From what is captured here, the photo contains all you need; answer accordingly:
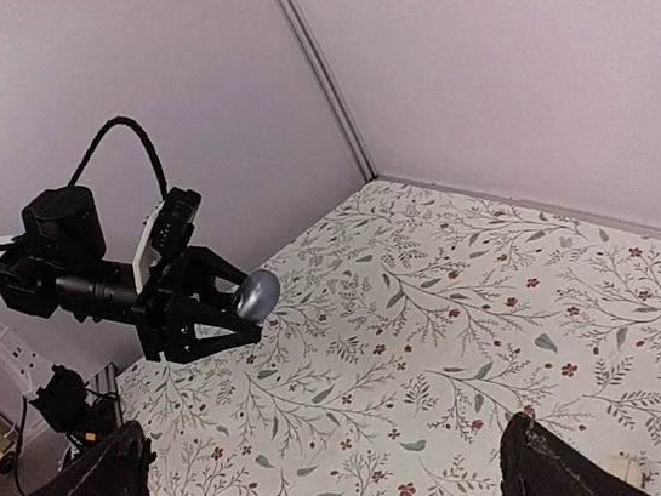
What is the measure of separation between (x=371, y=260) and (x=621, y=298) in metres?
0.40

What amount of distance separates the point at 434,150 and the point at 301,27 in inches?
15.37

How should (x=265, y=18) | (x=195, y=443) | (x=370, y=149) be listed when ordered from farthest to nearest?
(x=370, y=149) → (x=265, y=18) → (x=195, y=443)

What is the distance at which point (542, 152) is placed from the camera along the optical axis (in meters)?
0.54

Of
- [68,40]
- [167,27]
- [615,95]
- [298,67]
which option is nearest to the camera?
[615,95]

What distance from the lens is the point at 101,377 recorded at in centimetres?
74.2

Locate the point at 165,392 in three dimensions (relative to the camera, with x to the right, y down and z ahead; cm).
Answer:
(-27.1, 24.1, 62.1)

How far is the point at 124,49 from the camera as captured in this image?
0.65 metres

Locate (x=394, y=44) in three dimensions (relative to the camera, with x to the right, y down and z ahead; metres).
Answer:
(0.113, -0.350, 0.648)

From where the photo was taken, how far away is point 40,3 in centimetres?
53.2

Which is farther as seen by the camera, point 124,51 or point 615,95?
point 124,51

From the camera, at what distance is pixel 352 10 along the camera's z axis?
2.183 ft

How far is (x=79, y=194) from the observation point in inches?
12.25

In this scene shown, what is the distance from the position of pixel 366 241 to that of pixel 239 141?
0.34 metres

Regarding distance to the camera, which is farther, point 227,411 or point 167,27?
point 167,27

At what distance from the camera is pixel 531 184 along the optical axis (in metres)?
0.60

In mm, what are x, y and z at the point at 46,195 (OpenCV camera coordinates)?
(-252, -45, 306)

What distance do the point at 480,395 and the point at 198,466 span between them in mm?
358

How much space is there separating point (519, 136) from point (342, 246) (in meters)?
0.36

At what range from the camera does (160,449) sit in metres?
0.52

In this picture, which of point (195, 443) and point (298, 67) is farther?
point (298, 67)

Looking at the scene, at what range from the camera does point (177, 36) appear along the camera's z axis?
69.2 centimetres

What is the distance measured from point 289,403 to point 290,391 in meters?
0.02
